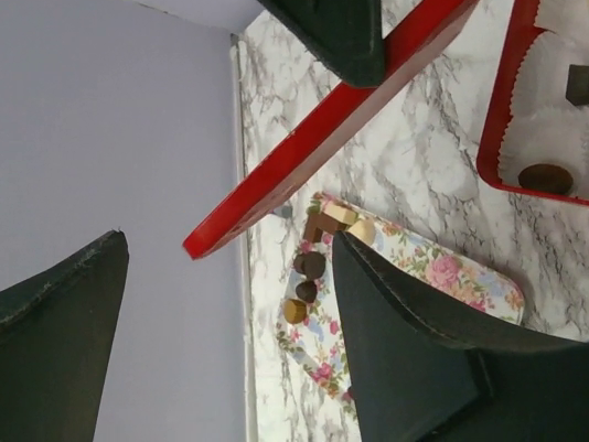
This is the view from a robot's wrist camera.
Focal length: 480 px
Which way should the gripper drift, left or right, to bump into the lid? Return JSON. -> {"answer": "right"}
Which side of the frame should the arm head for if it wants to touch the lid: left or right? Return JSON. -> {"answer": "right"}
Was the camera aimed too far right to have the floral tray at x=450, y=271 centred? Return JSON. -> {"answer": "no"}
Poking the floral tray at x=450, y=271 so it moves toward the image's vertical centre line: left or right side? Return JSON. -> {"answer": "right"}
